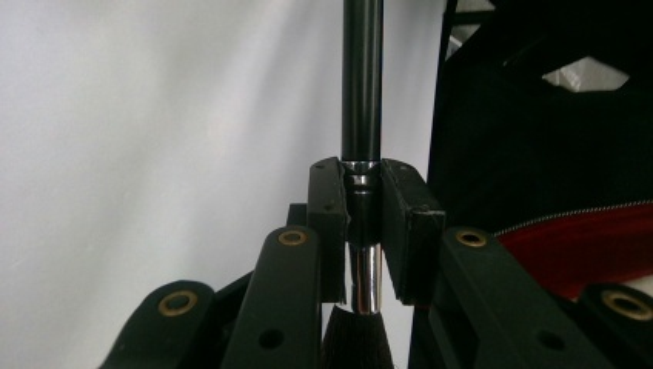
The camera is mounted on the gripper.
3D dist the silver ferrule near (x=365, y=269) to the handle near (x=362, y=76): 2 inches
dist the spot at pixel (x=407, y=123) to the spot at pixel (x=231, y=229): 6 inches
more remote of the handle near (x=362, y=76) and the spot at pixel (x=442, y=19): the spot at pixel (x=442, y=19)
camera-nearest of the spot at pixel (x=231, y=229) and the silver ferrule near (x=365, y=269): the silver ferrule near (x=365, y=269)
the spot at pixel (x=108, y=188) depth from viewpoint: 6 inches
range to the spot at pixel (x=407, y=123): 10 inches
